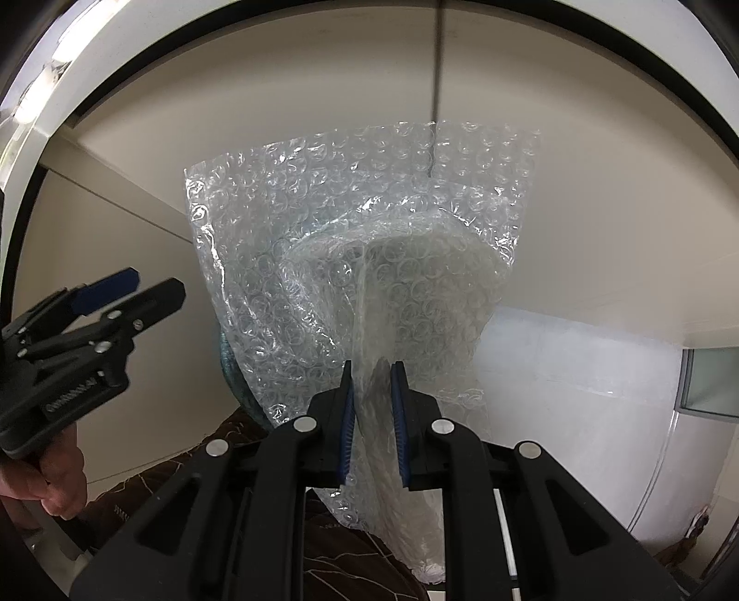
Is the separation between the point at (308, 291) and the camera under 7.3 cm?

no

Roughly how far is the point at (556, 187) from the point at (540, 119) in the actual scene?

6.2 cm

ok so the point at (588, 185) and the point at (476, 89), which one is further away from the camera in this shot

the point at (588, 185)

please estimate depth for the point at (540, 119)

11.4 cm

Please compare the point at (556, 187) and the point at (376, 202) and say which is nearer to the camera.

the point at (376, 202)

Quick one: depth of the point at (390, 308)?

12.9 cm

distance from the point at (588, 185) to the point at (476, 89)?

10.9 cm

